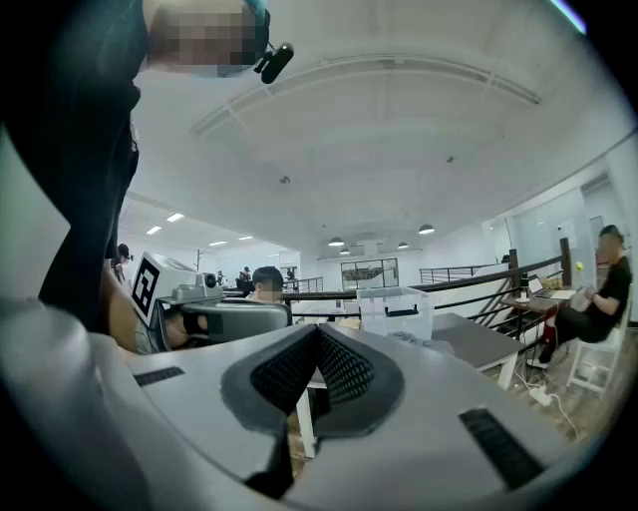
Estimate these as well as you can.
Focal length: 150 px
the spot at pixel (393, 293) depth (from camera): 1.213 m
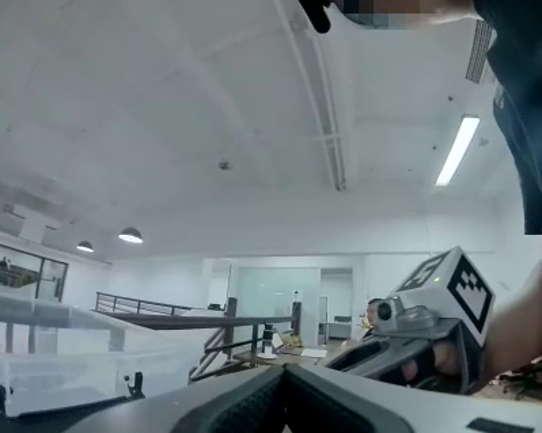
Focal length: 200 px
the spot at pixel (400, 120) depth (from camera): 2.361 m
